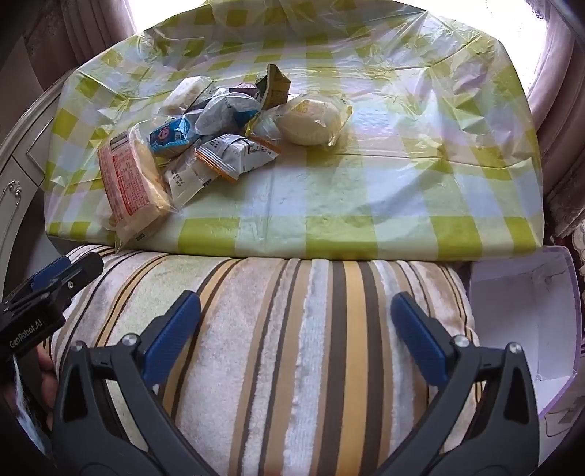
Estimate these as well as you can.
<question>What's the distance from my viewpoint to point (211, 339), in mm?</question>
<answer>96 millimeters</answer>
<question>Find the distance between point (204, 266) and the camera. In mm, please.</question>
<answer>148 millimeters</answer>
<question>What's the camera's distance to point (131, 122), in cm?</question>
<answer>31.6 centimeters</answer>
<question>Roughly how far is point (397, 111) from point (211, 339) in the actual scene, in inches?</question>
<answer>12.8 inches</answer>
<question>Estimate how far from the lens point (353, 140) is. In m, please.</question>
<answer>0.228 meters</answer>
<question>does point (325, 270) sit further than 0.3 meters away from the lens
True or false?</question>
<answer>false</answer>
